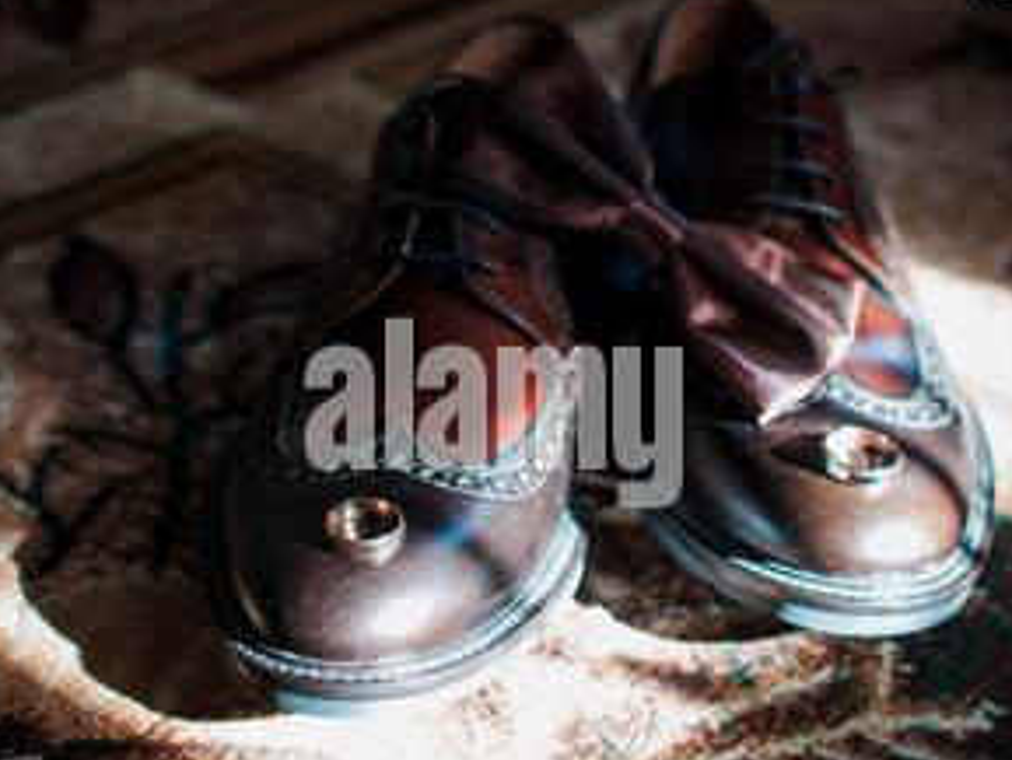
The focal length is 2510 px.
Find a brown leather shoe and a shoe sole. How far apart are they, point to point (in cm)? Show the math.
Brown leather shoe: at (404, 506), depth ≈ 68.3 cm
Shoe sole: at (393, 674), depth ≈ 66.7 cm
Offset in the image plane ≈ 4.4 cm
Depth offset = 68.3 - 66.7 = 1.6 cm
Straight-line distance = √(offset in the image plane² + depth offset²) = √(4.4² + 1.6²) = 4.7 cm
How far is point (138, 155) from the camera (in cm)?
96.1
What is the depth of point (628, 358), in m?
0.755
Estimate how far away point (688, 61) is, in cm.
84.5
